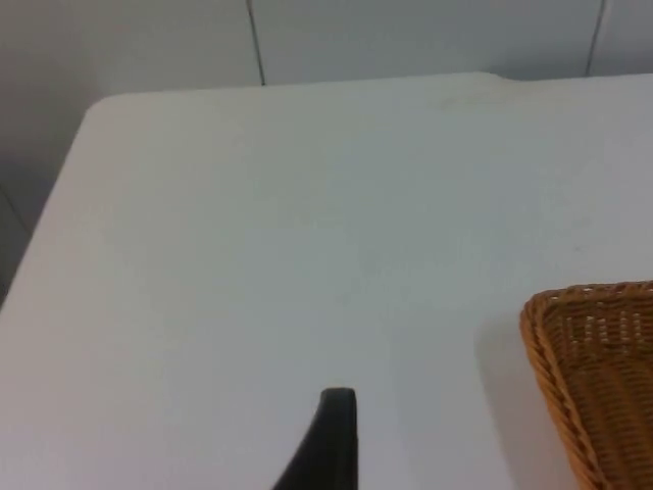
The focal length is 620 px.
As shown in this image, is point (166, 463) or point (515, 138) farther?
point (515, 138)

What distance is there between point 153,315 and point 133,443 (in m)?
0.120

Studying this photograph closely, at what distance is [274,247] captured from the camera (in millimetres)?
593

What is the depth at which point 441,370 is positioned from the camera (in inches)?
19.15

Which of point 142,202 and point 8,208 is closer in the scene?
point 142,202

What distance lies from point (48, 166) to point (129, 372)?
0.497 meters

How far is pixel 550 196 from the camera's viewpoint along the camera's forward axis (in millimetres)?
623

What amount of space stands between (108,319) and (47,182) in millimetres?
448

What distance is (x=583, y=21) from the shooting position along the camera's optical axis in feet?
2.477

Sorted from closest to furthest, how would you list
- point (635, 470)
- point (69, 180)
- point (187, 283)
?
point (635, 470) < point (187, 283) < point (69, 180)

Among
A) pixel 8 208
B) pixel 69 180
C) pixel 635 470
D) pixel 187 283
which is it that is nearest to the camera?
pixel 635 470

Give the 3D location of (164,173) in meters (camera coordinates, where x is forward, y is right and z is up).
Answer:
(0.685, -0.181, 0.091)

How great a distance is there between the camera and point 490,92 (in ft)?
2.510

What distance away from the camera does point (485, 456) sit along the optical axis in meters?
0.435

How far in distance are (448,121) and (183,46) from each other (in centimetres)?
33.3

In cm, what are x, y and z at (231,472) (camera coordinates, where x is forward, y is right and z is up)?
(43.8, -6.9, -15.0)

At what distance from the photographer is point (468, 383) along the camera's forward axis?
18.77 inches

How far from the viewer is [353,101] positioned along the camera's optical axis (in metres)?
0.768

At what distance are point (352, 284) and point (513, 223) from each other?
6.76 inches

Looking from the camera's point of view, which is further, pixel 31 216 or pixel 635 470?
pixel 31 216

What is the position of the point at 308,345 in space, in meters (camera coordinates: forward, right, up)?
(0.510, -0.018, -0.073)

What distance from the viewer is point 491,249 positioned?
1.889ft

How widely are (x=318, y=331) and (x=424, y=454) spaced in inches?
5.29
